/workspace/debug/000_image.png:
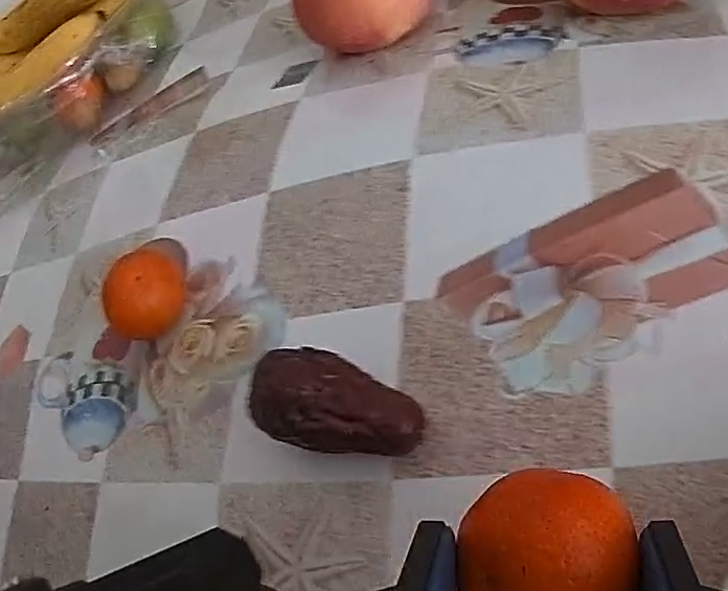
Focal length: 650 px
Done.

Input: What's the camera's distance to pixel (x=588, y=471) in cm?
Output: The depth is 16.6 cm.
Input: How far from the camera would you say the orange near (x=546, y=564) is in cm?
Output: That's 10.2 cm.
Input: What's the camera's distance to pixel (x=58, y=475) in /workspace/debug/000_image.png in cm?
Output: 25.9 cm, roughly.
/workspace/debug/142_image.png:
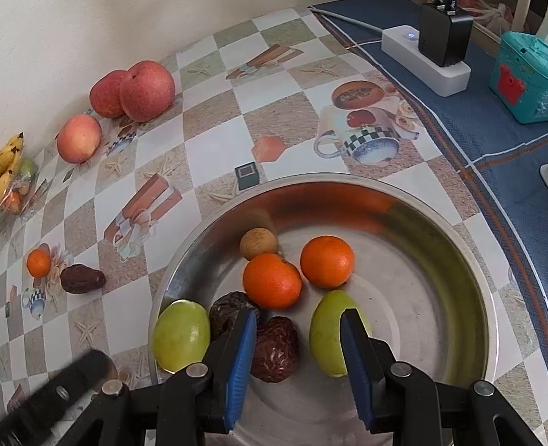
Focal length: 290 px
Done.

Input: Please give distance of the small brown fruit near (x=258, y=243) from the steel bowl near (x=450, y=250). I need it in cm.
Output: 13.3 cm or so.
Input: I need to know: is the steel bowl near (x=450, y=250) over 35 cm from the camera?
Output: no
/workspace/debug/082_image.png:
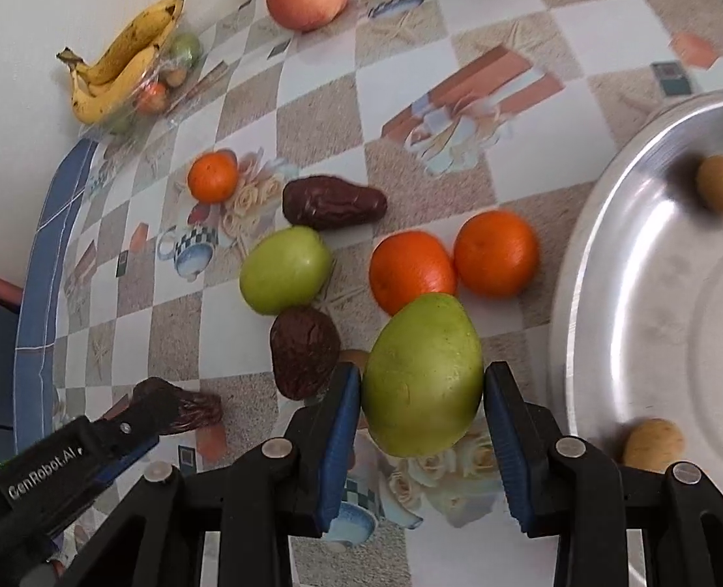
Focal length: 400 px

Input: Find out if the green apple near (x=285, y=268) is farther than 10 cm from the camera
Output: yes
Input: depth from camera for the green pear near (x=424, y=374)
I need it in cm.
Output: 10.7 cm.
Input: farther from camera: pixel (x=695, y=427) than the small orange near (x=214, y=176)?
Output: no
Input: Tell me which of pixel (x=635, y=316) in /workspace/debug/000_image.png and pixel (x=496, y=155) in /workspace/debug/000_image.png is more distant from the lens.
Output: Pixel (x=496, y=155) in /workspace/debug/000_image.png is farther.
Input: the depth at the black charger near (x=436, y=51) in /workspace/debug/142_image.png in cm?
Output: Maybe 21.9 cm.
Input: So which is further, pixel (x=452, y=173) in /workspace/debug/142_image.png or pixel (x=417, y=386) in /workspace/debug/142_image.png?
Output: Pixel (x=452, y=173) in /workspace/debug/142_image.png, it's more distant.
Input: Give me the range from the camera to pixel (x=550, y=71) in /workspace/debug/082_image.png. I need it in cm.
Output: The camera is 17.6 cm from pixel (x=550, y=71) in /workspace/debug/082_image.png.
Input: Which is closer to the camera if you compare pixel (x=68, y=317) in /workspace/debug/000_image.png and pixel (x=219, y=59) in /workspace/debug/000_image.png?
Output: Pixel (x=68, y=317) in /workspace/debug/000_image.png is nearer.
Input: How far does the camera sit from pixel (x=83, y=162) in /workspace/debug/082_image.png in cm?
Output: 51.8 cm or so.
